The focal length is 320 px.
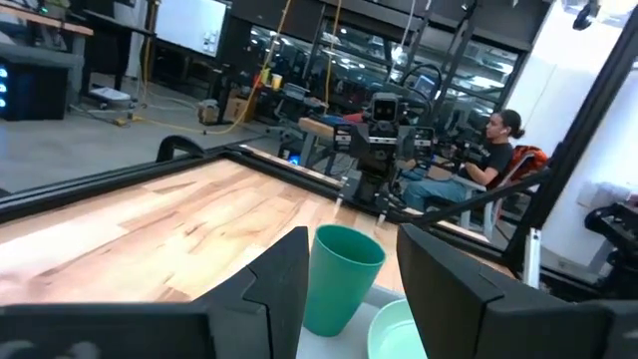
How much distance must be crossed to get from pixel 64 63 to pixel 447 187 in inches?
139.97

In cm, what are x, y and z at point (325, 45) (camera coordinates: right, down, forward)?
(4.8, -194.4, 454.7)

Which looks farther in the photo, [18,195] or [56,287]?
[18,195]

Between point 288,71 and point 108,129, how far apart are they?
2368 millimetres

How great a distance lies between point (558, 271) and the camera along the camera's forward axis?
75.8 centimetres

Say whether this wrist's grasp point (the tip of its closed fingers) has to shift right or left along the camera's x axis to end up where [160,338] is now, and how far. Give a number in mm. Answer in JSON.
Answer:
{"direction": "left", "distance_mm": 28}

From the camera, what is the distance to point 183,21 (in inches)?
183.92

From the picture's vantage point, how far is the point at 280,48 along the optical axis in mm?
4500

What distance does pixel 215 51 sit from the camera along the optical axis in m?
4.745

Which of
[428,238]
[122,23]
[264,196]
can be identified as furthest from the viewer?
[122,23]

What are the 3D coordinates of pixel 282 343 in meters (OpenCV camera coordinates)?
(-0.008, 0.034, 0.068)

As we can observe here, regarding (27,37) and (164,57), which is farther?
(164,57)

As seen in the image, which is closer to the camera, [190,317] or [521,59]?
[190,317]

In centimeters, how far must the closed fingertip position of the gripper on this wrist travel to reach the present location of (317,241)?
21.7

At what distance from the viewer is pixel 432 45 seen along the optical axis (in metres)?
4.528

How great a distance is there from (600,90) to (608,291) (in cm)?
44.8

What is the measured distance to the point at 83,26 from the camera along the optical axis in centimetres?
323.1

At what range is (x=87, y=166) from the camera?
242.0 cm

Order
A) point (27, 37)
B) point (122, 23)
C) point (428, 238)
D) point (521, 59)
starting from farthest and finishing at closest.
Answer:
point (521, 59) > point (122, 23) > point (27, 37) > point (428, 238)

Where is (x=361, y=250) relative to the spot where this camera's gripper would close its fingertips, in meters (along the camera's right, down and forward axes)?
(0.035, 0.058, 0.261)

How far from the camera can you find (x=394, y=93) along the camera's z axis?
0.625 m

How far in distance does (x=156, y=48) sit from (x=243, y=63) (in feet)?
5.224

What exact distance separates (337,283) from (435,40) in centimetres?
495.1

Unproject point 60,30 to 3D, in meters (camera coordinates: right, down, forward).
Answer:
(-2.499, -1.458, 3.051)

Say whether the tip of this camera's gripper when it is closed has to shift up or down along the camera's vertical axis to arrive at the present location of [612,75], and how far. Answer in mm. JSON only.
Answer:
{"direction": "up", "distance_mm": 233}

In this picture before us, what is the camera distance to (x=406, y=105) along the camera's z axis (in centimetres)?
65.0

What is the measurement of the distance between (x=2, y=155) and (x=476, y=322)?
3.074 meters
